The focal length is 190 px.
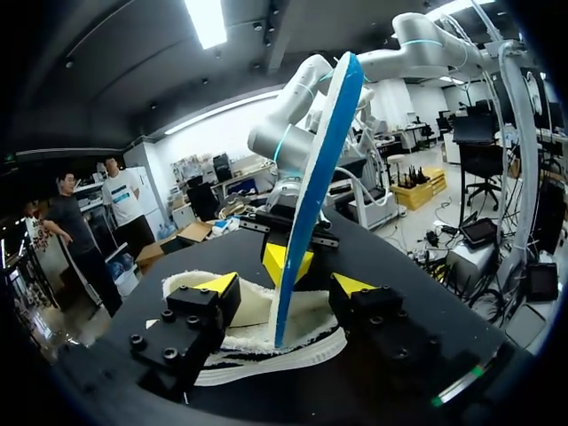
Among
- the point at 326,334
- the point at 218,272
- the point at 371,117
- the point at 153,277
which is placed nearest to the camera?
the point at 326,334

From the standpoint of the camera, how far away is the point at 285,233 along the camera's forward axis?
233mm

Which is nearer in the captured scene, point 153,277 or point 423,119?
point 153,277

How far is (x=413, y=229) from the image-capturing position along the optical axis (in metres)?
1.49

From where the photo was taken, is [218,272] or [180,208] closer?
[218,272]

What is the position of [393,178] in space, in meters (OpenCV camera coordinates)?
(1.489, -0.409, 2.270)

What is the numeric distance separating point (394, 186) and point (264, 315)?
2210 mm

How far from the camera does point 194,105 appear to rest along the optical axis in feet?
11.90

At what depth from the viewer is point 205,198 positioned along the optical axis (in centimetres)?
333.4

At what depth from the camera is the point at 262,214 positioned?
24.8cm

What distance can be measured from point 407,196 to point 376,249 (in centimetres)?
191.2

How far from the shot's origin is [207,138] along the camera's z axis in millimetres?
4358

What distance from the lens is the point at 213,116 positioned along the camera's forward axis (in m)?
4.23

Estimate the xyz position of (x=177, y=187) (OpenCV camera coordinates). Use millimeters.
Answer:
(-2883, -549, 4367)

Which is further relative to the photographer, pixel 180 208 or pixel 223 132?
pixel 223 132

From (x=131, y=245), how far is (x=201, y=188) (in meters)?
1.72

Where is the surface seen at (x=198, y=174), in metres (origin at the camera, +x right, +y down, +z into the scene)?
(-2.304, -0.897, 4.519)

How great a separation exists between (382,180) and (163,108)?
192.41 inches

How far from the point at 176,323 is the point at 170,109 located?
506.5 cm

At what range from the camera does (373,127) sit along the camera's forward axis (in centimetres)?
143.7

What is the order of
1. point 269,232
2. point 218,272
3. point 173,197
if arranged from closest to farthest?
point 269,232
point 218,272
point 173,197

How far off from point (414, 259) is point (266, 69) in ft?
15.23

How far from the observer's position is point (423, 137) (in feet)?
15.40
